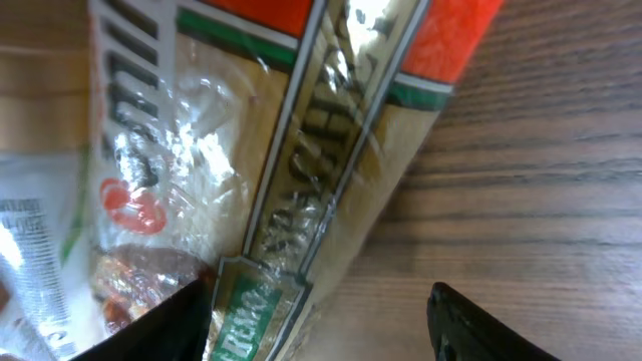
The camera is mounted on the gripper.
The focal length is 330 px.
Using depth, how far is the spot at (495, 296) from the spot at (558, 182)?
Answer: 4.2 cm
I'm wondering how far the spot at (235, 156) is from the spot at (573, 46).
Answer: 8.0 cm
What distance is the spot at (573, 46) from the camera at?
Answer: 7.3 cm
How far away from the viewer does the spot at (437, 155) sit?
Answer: 9.3 cm
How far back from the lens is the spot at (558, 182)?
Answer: 8.5 cm
